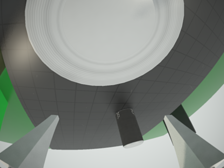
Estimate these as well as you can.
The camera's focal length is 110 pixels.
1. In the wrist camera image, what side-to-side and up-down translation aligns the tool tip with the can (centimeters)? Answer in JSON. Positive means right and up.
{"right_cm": 5.1, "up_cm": -18.1}
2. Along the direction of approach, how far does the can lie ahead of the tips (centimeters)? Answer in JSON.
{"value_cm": 15.5}
